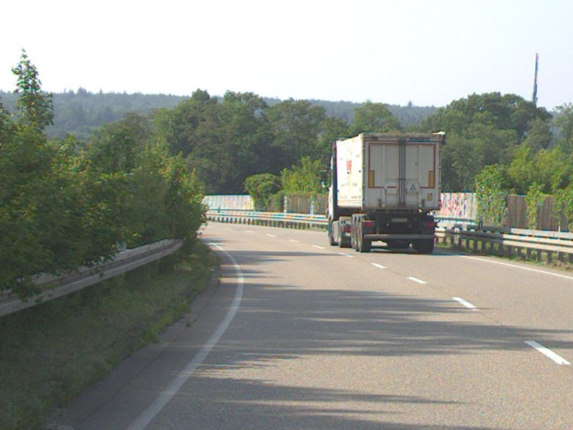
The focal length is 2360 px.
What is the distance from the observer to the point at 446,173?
72.7 m

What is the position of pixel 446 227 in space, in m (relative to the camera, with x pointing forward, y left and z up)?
(73.80, -5.03, -0.37)

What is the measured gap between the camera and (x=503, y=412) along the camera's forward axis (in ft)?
58.1

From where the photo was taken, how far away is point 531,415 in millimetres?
17359

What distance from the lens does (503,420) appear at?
17012mm

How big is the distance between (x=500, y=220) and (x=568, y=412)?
6171 cm

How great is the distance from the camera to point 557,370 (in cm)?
2227

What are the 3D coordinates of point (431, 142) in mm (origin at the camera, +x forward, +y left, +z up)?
(72786, -4491, 2240)

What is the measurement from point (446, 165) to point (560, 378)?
170 ft

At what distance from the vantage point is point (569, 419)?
55.8ft

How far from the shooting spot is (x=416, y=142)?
72.8m

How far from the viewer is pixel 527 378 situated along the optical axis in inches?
834

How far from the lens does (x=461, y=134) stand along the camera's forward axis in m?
72.6

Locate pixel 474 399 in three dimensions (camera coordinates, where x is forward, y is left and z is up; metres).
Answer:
(18.70, -1.49, -1.46)

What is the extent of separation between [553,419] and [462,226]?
56785 millimetres
